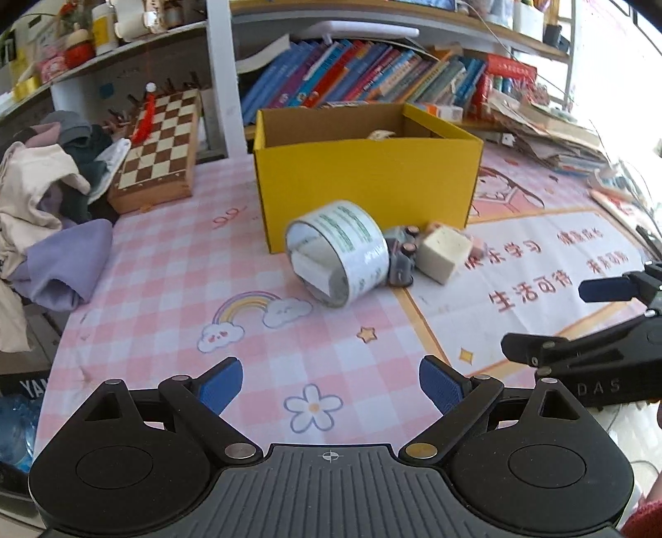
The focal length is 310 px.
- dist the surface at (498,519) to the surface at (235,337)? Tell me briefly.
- About 9.4 in apart.
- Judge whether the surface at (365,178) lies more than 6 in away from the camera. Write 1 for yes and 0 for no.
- 1
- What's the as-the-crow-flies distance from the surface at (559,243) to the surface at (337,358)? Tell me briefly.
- The distance is about 13.7 in.
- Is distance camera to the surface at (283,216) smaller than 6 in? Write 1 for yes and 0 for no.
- 0
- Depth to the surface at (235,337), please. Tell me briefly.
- It's 9.8 in away.
